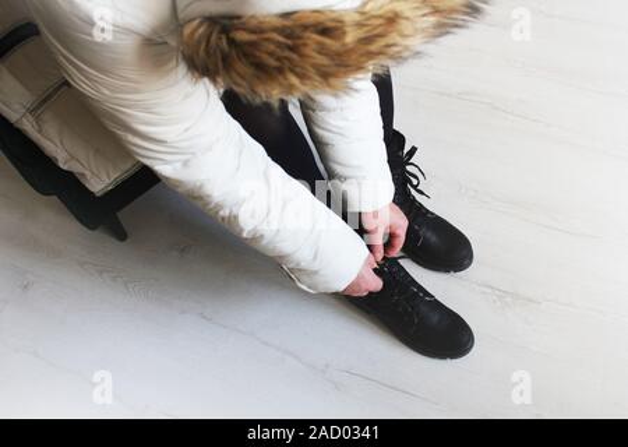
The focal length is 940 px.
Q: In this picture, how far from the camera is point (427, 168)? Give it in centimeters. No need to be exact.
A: Roughly 178 centimeters.
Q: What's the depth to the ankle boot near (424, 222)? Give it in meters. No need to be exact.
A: Roughly 1.65 meters.
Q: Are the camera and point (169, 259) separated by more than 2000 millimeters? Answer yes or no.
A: No.
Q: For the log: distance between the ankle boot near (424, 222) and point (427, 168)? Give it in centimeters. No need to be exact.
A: Roughly 17 centimeters.
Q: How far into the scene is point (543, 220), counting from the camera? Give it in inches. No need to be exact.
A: Roughly 67 inches.
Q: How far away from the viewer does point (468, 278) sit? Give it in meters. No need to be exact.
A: Roughly 1.66 meters.
